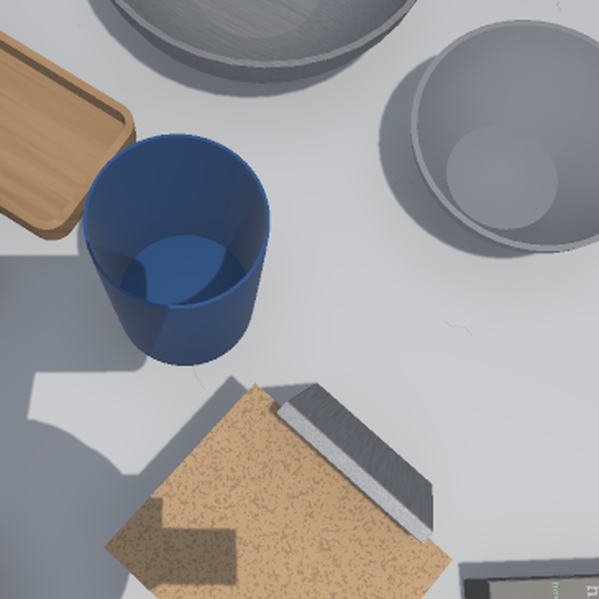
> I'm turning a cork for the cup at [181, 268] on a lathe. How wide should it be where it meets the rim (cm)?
6.5cm
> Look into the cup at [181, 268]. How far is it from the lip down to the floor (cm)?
10.0cm
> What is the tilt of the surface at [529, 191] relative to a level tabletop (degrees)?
0 degrees
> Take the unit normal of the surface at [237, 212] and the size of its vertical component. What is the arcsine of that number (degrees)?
1 degree
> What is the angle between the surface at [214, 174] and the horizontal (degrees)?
89 degrees
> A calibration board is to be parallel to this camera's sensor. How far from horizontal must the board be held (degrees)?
17 degrees
